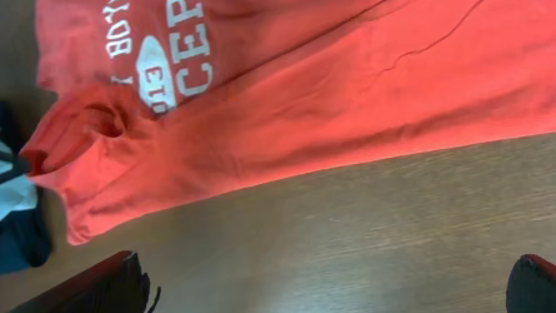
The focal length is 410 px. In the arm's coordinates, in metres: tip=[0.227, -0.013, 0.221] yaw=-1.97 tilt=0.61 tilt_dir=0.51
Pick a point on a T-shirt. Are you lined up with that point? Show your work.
T-shirt: pixel (284, 39)
Going straight down, the gripper lands at: (480, 154)
Offset right in the picture ≈ -0.172 m
Offset up in the picture ≈ 0.094 m
Picture right, in the arm's axes = (cos(yaw), sin(yaw)) = (cos(-1.97), sin(-1.97)) = (-0.389, -0.921)
Picture up, in the arm's axes = (-sin(yaw), cos(yaw)) = (0.921, -0.389)
Move = offset right × picture right + offset up × picture up = -0.172 × (-0.389, -0.921) + 0.094 × (0.921, -0.389) = (0.153, 0.122) m
Goal = tip + move = (0.227, -0.013) + (0.153, 0.122) = (0.380, 0.109) m
Distance to move = √(0.153² + 0.122²) = 0.196 m
Lined up (within 0.02 m)? 0.196 ≥ 0.02, so no
